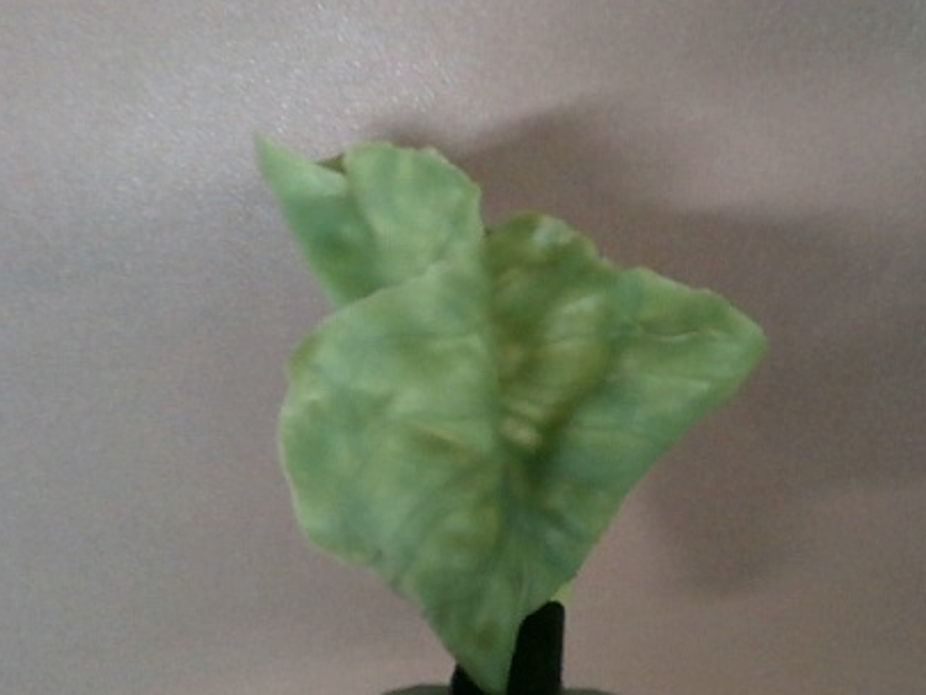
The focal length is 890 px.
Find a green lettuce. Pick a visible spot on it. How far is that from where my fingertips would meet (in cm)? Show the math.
Where the fingertips would meet: at (516, 678), depth ~ 16.4 cm
Green lettuce: at (497, 380), depth ~ 14.3 cm
Ahead = object depth - fingertip depth = 14.3 - 16.4 = -2.1 cm
Right of the fingertips ~ -0.2 cm
Down from the fingertips ~ -5.6 cm
Straight-line distance = sqrt(ahead**2 + right**2 + down**2) = sqrt((-2.1)**2 + (-0.2)**2 + (-5.6)**2) = 6.0 cm
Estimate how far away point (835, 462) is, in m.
0.218
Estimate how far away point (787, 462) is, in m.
0.219
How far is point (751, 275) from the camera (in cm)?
20.5
